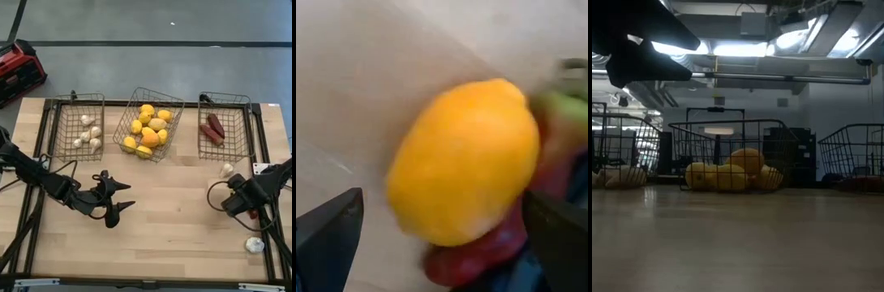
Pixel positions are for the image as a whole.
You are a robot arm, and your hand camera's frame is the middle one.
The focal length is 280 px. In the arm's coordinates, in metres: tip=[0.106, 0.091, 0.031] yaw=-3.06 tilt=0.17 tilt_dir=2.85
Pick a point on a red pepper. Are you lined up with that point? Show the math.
Red pepper: pixel (491, 247)
Going straight down, the gripper lands at: (450, 201)
Gap right in the image: about 0.021 m
Gap up in the image: about -0.029 m
Image right, in the arm's axes = (cos(yaw), sin(yaw)) = (cos(-3.06), sin(-3.06)) = (-0.997, -0.082)
Image up, in the arm's axes = (-sin(yaw), cos(yaw)) = (0.082, -0.997)
Move = gap right * image right + gap up * image up = 0.021 * (-0.997, -0.082) + (-0.029) * (0.082, -0.997) = (-0.023, 0.027) m
Goal = tip + move = (0.106, 0.091) + (-0.023, 0.027) = (0.083, 0.118) m
Distance to move = sqrt((-0.023)^2 + 0.027^2) = 0.035 m
Lined up (within 0.02 m)? 0.035 >= 0.02, so no
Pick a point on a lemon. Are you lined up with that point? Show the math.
Lemon: pixel (463, 160)
Going straight down, the gripper lands at: (450, 201)
Gap right in the image: about 0.003 m
Gap up in the image: about 0.019 m
Image right, in the arm's axes = (cos(yaw), sin(yaw)) = (cos(-3.06), sin(-3.06)) = (-0.997, -0.082)
Image up, in the arm's axes = (-sin(yaw), cos(yaw)) = (0.082, -0.997)
Move = gap right * image right + gap up * image up = 0.003 * (-0.997, -0.082) + 0.019 * (0.082, -0.997) = (-0.001, -0.019) m
Goal = tip + move = (0.106, 0.091) + (-0.001, -0.019) = (0.105, 0.072) m
Distance to move = sqrt((-0.001)^2 + (-0.019)^2) = 0.019 m
Lined up (within 0.02 m)? 0.019 < 0.02, so yes
